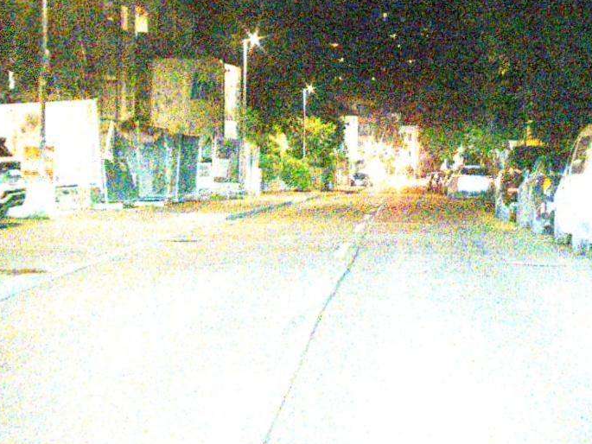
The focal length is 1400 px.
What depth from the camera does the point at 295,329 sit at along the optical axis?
11.2 meters

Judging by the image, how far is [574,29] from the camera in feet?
120

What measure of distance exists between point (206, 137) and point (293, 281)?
35670 mm

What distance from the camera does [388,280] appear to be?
14.8 meters

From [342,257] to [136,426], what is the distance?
10204 mm

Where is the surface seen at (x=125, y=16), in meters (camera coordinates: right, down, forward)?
(-7.46, -8.65, 62.32)

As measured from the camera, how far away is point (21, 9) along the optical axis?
44.8m

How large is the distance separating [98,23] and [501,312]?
4344 cm

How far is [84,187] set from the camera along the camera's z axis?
102ft

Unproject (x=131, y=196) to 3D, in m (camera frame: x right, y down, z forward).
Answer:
(-3.81, -0.59, 33.32)

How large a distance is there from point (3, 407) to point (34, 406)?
246 millimetres

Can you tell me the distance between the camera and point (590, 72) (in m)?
38.0

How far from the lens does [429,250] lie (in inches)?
746

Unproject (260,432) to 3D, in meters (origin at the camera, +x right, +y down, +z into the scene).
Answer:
(-0.17, 1.02, 7.24)

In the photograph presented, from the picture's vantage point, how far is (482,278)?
15.0 meters

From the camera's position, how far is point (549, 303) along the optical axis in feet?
41.7
